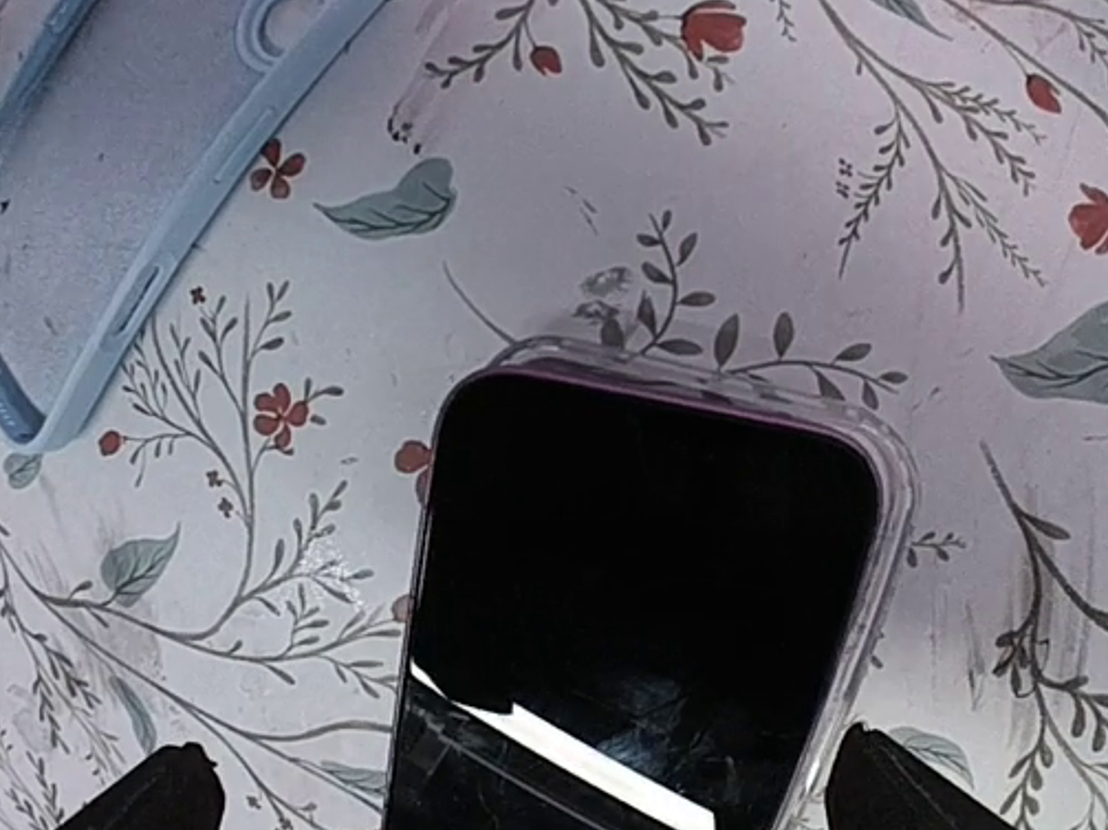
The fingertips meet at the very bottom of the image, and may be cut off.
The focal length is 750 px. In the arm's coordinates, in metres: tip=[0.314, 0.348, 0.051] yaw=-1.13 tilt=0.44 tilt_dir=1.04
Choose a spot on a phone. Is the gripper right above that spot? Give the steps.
Phone: at (639, 632)
Spot straight below the gripper: (554, 722)
Offset right in the picture ≈ 0.014 m
Offset up in the picture ≈ 0.018 m
Picture right, in the arm's axes = (cos(yaw), sin(yaw)) = (cos(-1.13), sin(-1.13)) = (0.427, -0.904)
Picture up, in the arm's axes = (-sin(yaw), cos(yaw)) = (0.904, 0.427)
Move = offset right × picture right + offset up × picture up = 0.014 × (0.427, -0.904) + 0.018 × (0.904, 0.427) = (0.022, -0.005) m
Target = tip + move = (0.314, 0.348) + (0.022, -0.005) = (0.336, 0.343) m
Length of the move = √(0.022² + (-0.005)²) = 0.023 m
Lined up (within 0.02 m)? 0.023 ≥ 0.02, so no
